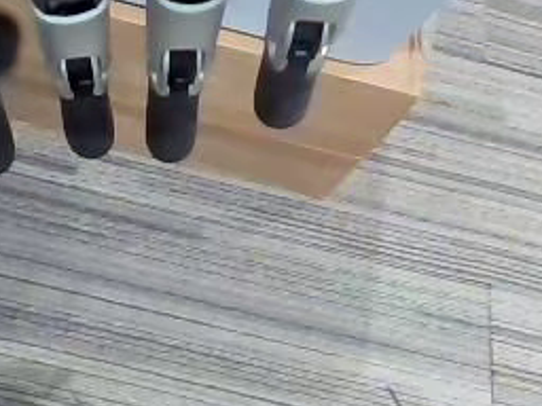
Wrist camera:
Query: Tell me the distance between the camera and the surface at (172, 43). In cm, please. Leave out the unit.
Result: 16.5
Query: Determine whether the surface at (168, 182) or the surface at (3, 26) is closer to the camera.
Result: surface at (3, 26)
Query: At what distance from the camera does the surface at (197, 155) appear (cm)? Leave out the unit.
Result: 69.6
